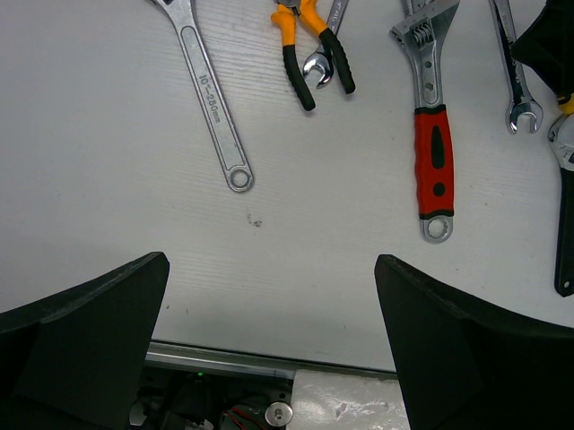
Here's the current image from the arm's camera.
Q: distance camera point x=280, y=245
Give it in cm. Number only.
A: 35.2
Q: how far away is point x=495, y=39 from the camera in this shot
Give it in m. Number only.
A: 0.331
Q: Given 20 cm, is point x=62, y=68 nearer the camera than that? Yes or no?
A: No.
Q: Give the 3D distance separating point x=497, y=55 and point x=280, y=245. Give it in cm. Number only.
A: 27.9
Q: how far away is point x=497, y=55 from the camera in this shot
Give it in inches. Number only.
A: 13.1
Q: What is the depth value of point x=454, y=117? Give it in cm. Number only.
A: 34.0
